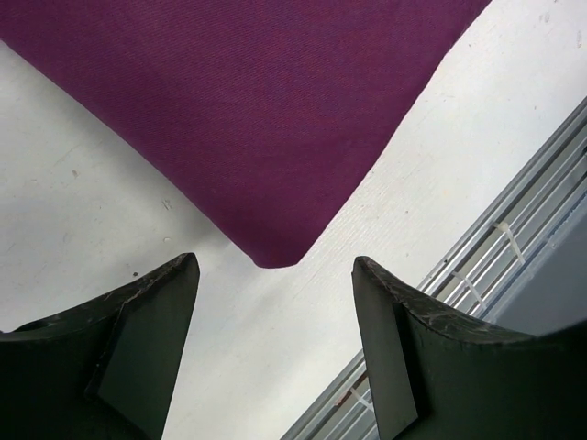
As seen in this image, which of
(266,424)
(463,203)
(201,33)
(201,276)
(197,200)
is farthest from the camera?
(463,203)

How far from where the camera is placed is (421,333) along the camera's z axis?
7.4cm

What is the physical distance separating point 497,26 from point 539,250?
9.72 inches

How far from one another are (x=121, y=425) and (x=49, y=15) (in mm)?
132

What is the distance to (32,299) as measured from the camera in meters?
0.175

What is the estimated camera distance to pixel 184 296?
5.27 inches

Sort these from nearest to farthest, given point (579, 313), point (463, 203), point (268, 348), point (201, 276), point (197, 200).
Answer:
point (197, 200), point (201, 276), point (268, 348), point (463, 203), point (579, 313)

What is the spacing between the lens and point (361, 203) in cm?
25.1

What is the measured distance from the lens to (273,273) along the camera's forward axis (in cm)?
23.6

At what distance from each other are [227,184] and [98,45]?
2.69 inches

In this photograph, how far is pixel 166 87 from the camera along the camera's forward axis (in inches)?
5.30

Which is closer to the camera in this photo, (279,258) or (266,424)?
(279,258)

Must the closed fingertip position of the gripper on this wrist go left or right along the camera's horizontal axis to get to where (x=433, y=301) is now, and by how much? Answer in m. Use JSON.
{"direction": "right", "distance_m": 0.043}

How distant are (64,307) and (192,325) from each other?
0.231 ft

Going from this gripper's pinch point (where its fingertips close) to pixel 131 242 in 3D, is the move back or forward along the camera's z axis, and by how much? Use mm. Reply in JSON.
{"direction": "forward", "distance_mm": 39}

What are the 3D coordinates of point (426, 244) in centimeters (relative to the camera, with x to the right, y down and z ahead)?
(11.5, 1.7, 29.6)

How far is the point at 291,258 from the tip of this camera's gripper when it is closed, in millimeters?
33

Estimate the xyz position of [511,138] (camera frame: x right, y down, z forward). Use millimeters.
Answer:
(191, -72, 303)

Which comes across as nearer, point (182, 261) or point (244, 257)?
point (182, 261)

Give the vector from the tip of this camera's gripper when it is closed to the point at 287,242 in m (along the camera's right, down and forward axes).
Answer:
(0.006, -0.007, 0.027)

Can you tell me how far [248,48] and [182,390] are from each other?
0.208m

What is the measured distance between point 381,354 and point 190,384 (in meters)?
0.172

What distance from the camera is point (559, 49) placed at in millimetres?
294

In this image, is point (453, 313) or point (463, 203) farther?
point (463, 203)

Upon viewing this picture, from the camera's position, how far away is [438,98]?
0.252 m

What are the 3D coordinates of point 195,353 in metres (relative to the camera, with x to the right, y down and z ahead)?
(-0.058, 0.083, 0.229)

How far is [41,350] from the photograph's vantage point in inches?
2.26
